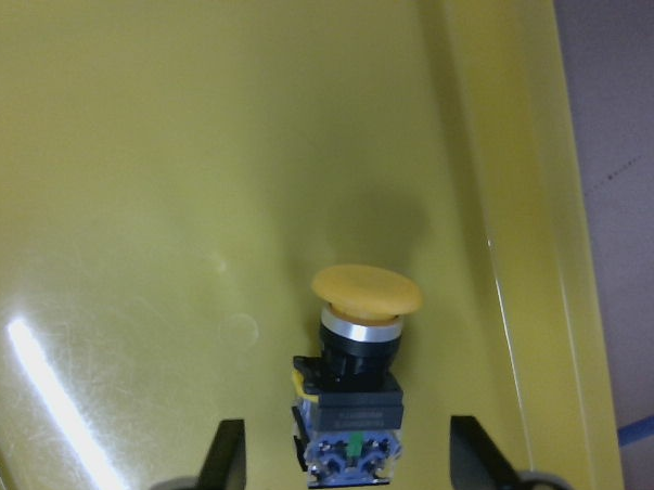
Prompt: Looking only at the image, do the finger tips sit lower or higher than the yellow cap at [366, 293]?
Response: Lower

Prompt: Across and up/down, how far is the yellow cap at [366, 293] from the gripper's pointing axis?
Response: Right by 8 mm, up by 45 mm

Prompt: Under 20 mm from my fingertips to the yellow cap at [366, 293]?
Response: No

